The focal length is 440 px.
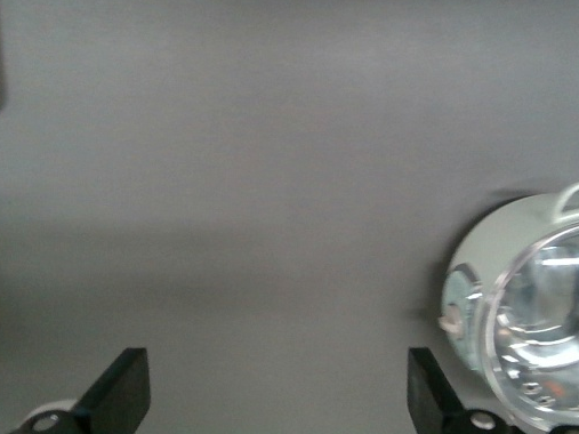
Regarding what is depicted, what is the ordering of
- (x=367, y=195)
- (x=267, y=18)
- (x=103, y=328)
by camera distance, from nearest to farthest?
(x=267, y=18) → (x=367, y=195) → (x=103, y=328)

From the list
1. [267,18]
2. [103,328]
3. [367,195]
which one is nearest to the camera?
[267,18]

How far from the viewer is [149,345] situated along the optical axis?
616mm

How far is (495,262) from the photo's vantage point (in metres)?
0.466

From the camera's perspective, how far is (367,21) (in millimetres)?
508

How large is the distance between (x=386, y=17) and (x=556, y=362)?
434 millimetres

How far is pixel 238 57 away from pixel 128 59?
0.434 feet

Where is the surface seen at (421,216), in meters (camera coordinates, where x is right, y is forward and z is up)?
(0.169, 0.560, 0.001)

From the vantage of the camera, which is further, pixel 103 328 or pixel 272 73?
pixel 103 328

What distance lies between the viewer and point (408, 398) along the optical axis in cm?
15.0

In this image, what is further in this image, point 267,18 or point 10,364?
point 10,364

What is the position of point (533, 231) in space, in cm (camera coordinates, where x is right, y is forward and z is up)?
(25.4, 45.1, -1.5)

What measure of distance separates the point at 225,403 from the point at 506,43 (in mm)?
597

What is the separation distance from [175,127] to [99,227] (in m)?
0.167

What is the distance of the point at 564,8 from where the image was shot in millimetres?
496

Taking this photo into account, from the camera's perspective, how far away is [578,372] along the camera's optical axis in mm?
461

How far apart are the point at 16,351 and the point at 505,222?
66.6 cm

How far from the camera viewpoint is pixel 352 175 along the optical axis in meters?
0.551

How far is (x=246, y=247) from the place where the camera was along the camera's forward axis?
0.578 meters

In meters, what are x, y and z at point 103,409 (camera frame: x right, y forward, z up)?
(-0.050, 0.121, -0.052)

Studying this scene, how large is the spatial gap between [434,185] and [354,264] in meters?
0.143

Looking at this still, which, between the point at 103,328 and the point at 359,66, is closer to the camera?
the point at 359,66

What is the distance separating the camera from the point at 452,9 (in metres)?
0.501
